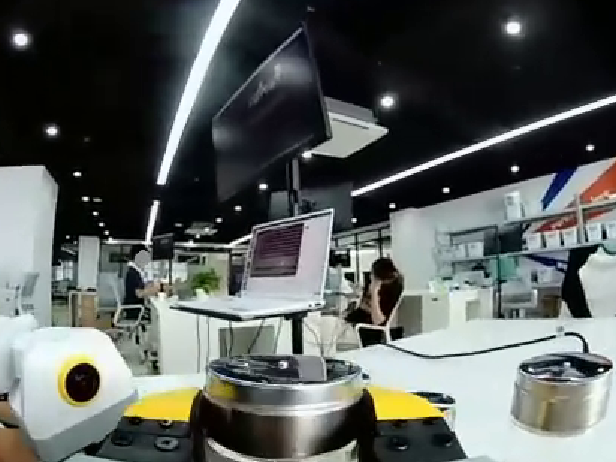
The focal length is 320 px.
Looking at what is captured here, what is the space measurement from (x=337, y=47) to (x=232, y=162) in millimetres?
2199

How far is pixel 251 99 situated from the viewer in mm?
925

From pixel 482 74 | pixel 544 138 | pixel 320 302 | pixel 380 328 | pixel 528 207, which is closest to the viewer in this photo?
pixel 320 302

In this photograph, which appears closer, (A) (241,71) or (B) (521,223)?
(A) (241,71)

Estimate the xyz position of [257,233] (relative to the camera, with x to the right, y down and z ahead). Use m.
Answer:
(-0.164, 0.009, 1.026)

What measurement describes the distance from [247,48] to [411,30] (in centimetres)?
150.2

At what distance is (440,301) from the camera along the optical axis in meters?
3.190

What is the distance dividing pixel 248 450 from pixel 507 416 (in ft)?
1.146

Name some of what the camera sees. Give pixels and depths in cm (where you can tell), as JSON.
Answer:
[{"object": "short metal-lidded jar", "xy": [562, 392]}, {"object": "black cable", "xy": [495, 349]}, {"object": "lid", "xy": [283, 407], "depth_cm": 7.6}]

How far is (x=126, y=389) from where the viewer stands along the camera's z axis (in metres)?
0.138

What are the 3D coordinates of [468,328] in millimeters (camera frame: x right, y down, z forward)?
(537, 311, 913)

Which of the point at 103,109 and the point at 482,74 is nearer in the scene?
the point at 482,74

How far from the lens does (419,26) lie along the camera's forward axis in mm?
2223

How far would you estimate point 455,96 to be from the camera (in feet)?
10.394

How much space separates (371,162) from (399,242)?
5.481 ft

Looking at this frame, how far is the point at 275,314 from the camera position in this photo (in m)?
0.658

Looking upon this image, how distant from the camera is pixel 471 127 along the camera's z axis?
374.5 cm

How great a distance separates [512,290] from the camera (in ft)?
11.142
